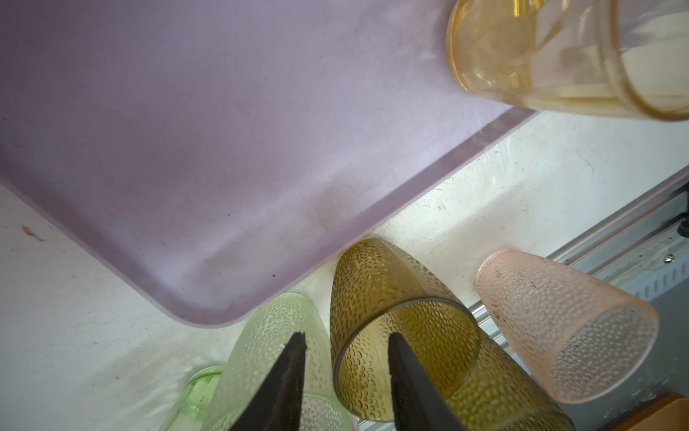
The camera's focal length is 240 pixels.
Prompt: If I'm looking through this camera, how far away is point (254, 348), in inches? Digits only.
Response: 5.1

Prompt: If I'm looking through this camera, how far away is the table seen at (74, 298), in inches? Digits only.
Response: 5.9

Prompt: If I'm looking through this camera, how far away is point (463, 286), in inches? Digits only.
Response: 8.2

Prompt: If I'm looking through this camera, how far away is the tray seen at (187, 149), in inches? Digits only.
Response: 5.1

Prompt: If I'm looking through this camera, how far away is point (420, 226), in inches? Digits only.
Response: 7.1

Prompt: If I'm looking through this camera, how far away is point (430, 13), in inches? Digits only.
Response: 5.1

